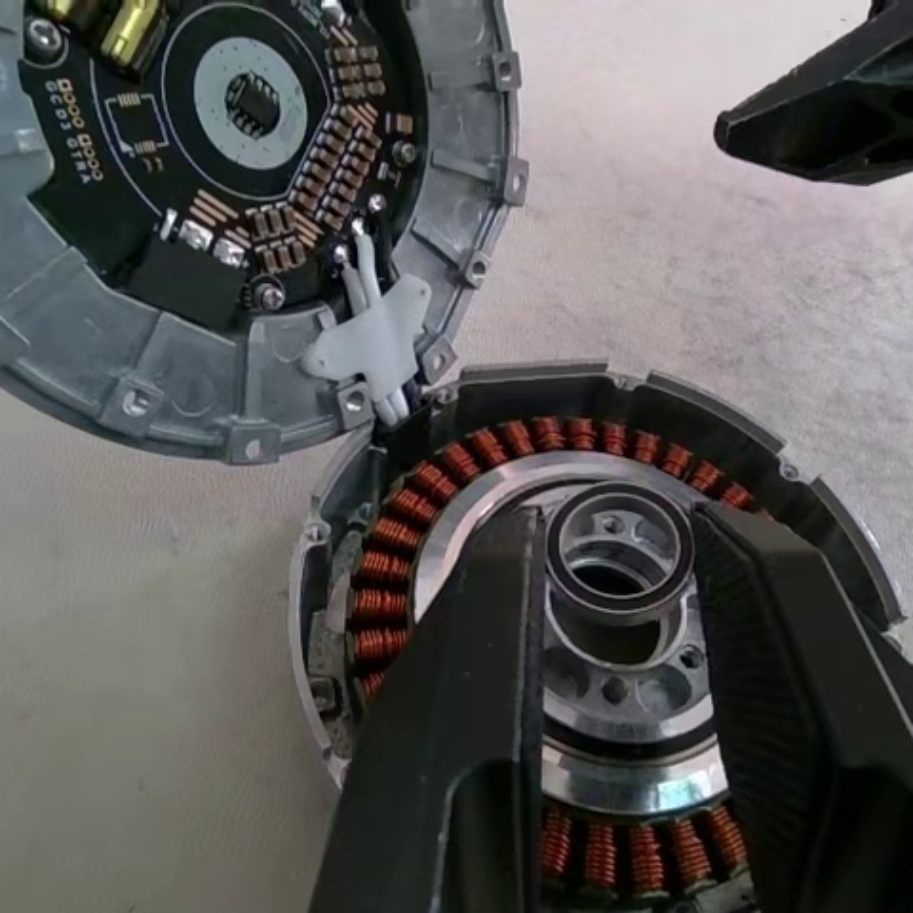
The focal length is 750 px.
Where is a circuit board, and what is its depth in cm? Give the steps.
Pixel: (223, 137)
Edges: (54, 164), (411, 164)
Span in the image = 411 - 54 = 357 px
True span ≈ 4.5 cm
Depth = focal length · true span / span in the image = 750 · 4.5 / 357 = 9.5 cm
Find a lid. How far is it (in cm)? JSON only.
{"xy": [156, 172], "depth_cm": 8.3}
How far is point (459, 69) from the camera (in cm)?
10.4
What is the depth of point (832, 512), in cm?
12.1
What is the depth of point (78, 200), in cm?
7.8
